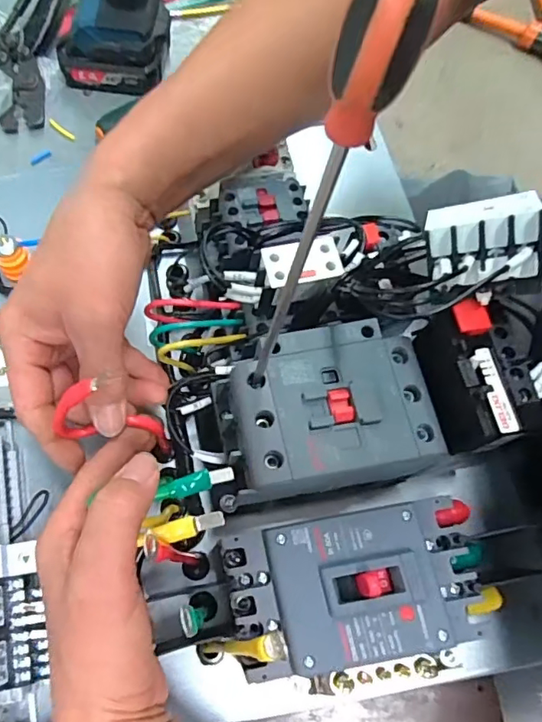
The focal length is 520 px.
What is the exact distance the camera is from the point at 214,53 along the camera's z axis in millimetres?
283

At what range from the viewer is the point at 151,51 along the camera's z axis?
17.95 inches

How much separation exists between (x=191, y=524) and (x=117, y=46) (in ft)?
1.337

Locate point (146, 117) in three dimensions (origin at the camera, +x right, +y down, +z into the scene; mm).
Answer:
(-68, -125, 278)

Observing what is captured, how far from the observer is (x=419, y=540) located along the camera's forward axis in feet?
0.934

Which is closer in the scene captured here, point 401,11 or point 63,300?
point 401,11

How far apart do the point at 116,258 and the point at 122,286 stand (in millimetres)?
14

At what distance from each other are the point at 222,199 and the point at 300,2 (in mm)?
105

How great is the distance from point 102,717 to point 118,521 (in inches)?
3.12

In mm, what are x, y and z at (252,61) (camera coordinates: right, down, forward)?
(-14, -152, 287)

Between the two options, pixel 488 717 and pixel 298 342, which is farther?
pixel 488 717

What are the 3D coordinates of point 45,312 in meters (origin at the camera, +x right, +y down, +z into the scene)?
(-0.120, -0.025, 0.263)

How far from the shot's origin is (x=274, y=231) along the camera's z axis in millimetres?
312

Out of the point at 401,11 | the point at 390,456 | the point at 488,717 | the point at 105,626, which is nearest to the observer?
the point at 401,11

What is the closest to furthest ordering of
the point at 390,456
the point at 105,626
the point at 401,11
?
the point at 401,11
the point at 105,626
the point at 390,456

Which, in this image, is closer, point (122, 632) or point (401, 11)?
point (401, 11)

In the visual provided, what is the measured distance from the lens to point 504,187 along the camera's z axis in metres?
0.560

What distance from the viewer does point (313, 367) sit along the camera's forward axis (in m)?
0.266

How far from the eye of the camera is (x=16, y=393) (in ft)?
0.885

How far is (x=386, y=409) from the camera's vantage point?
26.0 cm

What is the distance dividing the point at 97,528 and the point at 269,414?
0.317 feet

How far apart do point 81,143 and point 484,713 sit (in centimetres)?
52.3

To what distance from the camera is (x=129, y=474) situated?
0.757 feet
